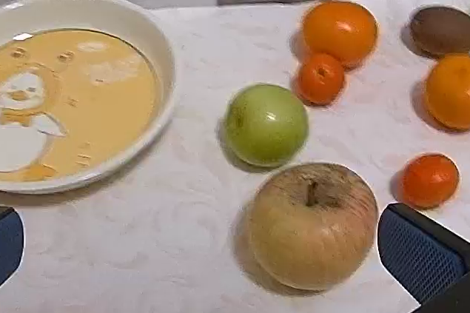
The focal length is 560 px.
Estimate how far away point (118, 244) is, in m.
0.329
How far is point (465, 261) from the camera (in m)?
0.097
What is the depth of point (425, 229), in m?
0.118
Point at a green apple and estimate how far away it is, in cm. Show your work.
Pixel: (263, 118)
Endpoints: (235, 95), (294, 154)
Span in pixels = sqrt((294 - 235)^2 + (154 - 95)^2) = 83 px
Physical span ≈ 5.4 cm
Distance from the camera = focal length * physical span / span in pixels = 560 * 5.4 / 83 = 36.4 cm
